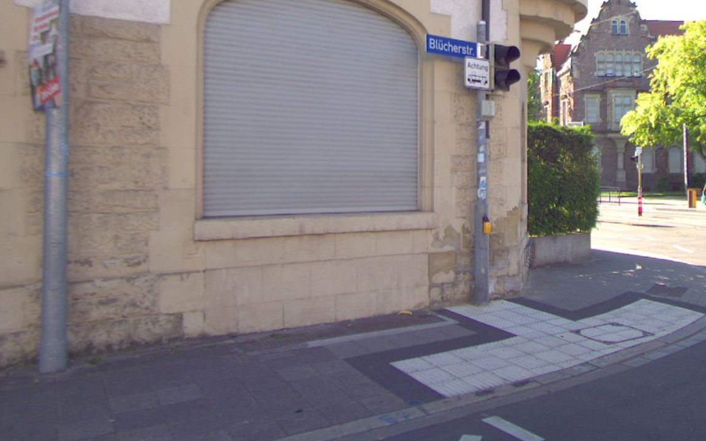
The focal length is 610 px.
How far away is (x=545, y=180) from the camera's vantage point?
33.0 ft

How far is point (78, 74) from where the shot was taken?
5.56 metres

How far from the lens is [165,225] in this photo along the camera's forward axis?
5956 mm

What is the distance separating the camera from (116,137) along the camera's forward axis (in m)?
5.72

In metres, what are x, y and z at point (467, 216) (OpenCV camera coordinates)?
(1.42, -0.05, 7.42)

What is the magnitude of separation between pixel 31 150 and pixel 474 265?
4704 millimetres

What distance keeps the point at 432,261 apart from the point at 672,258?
6.33 m

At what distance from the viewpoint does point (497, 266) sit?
758 centimetres

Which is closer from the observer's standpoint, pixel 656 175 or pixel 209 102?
pixel 209 102

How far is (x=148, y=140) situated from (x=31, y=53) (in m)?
1.11

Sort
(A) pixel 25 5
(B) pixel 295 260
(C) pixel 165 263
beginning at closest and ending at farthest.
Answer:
(A) pixel 25 5 → (C) pixel 165 263 → (B) pixel 295 260

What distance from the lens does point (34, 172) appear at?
18.0 feet

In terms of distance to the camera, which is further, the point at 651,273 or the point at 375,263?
the point at 651,273

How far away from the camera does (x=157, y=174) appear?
5882 mm

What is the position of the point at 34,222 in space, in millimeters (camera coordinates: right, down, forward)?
(-2589, -4, 5505)

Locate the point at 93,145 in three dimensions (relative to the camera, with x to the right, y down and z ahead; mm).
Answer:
(-2211, -637, 5622)

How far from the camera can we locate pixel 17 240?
5487 mm

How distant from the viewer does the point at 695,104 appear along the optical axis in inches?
1709

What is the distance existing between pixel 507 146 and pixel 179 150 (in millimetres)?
3952

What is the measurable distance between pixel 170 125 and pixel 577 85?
5856 cm

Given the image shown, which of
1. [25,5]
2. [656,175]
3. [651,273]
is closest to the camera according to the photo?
[25,5]

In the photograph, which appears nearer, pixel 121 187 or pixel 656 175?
pixel 121 187

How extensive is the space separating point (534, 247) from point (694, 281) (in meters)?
2.54
